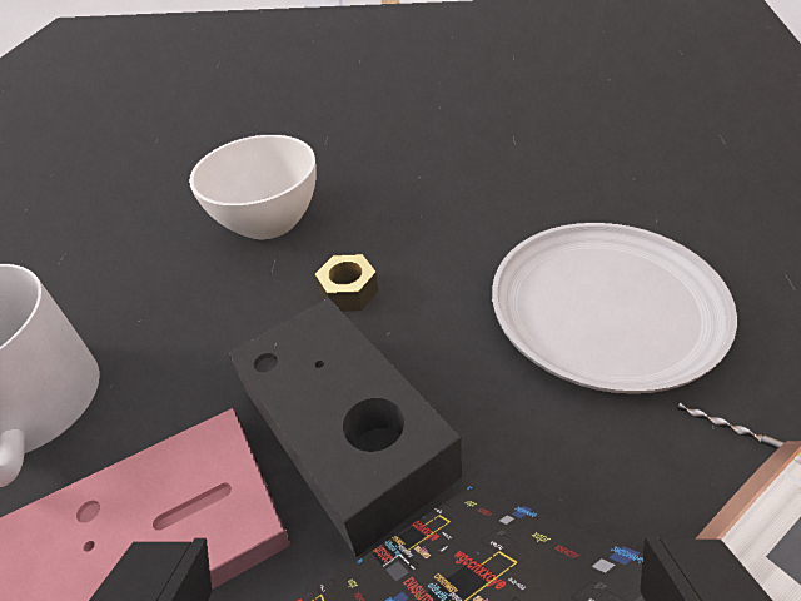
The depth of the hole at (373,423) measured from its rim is 1.0 inches.
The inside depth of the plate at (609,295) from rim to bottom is 0.4 inches.
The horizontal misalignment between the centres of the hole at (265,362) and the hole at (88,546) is 4.1 inches.
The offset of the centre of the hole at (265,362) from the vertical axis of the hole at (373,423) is 2.6 inches.
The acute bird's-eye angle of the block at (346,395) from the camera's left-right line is 54°.
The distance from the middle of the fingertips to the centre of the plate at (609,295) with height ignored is 8.5 inches.
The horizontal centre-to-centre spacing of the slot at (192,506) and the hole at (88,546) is 1.7 inches.
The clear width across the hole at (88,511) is 0.4 inches.
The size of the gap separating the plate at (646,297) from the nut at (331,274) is 2.8 inches.
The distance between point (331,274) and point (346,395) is 4.3 inches.
